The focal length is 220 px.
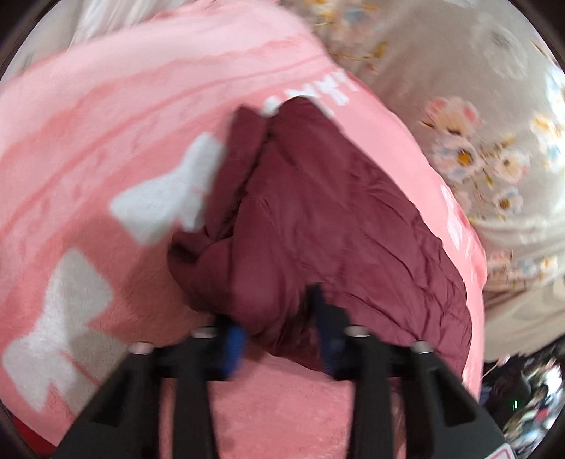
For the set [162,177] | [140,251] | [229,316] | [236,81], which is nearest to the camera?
[229,316]

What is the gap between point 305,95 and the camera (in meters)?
0.326

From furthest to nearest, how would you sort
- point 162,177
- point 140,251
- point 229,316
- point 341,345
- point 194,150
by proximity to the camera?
point 194,150 → point 162,177 → point 140,251 → point 229,316 → point 341,345

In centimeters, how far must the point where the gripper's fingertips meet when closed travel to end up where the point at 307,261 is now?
2.5

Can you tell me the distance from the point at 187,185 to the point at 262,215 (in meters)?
0.074

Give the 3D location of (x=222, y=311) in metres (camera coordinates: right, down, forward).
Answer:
(-0.027, 0.033, 0.089)

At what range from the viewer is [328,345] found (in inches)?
2.79

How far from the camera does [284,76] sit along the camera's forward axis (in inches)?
12.61

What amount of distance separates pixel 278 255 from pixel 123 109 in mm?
195

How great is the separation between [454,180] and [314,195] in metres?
0.846

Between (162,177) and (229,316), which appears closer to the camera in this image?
(229,316)

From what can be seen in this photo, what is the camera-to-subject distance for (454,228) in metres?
0.593

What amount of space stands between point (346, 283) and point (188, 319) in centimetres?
11.0

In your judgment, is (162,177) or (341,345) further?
(162,177)

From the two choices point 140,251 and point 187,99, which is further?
point 187,99

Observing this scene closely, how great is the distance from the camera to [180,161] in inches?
6.07

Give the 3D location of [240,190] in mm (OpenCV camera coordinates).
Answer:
(-29, -31, 144)

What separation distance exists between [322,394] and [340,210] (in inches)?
6.02

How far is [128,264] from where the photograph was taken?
0.363ft

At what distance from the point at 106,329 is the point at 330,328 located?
125mm

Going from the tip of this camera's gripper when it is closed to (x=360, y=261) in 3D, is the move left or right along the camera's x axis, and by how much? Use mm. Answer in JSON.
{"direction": "right", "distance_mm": 60}

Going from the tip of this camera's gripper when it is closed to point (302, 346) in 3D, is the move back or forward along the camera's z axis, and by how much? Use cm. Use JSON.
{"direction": "back", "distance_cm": 2.6}

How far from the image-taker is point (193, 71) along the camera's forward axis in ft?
0.657

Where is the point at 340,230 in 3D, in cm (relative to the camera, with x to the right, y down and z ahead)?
(4.3, -0.5, 16.1)

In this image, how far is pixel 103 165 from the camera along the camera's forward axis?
11.6 centimetres

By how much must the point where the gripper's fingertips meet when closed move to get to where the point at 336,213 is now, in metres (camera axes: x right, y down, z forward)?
(0.041, -0.052, 0.032)

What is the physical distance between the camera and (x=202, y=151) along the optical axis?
6.63 inches
